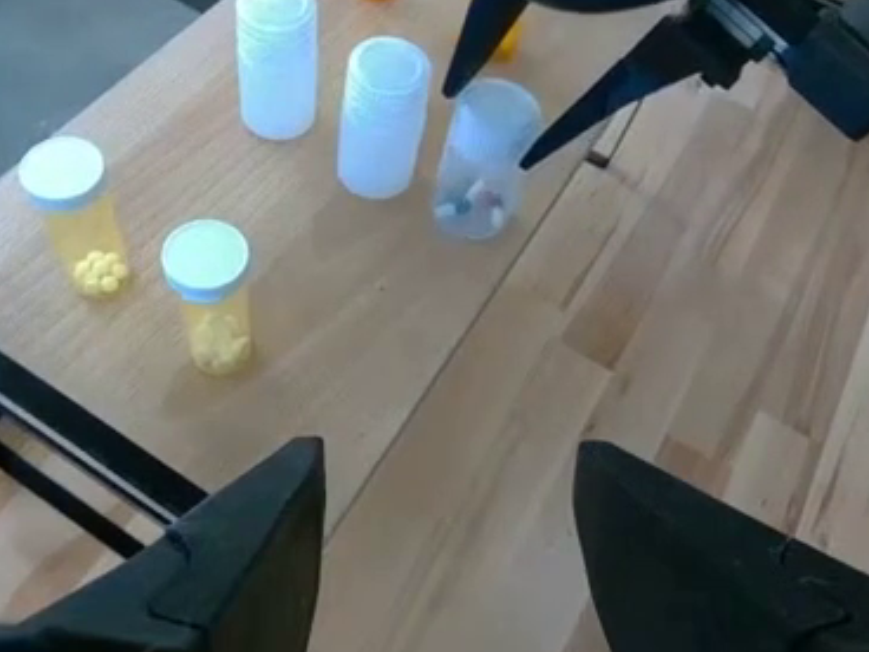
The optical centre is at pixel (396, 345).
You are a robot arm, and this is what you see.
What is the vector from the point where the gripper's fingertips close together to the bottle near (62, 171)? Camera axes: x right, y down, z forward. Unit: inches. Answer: -4.6, -2.9, 5.3
